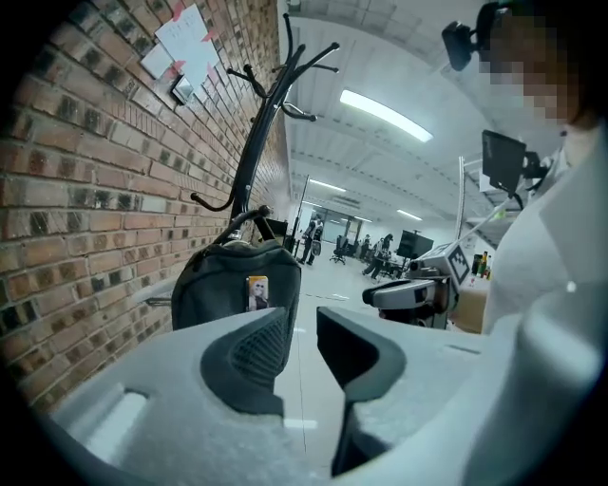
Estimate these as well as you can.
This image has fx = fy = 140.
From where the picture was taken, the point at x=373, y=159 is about 2.77 meters away.
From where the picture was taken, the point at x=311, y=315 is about 1.74 meters away.
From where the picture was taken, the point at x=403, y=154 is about 2.12 meters away.
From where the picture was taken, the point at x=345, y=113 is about 1.71 meters away.
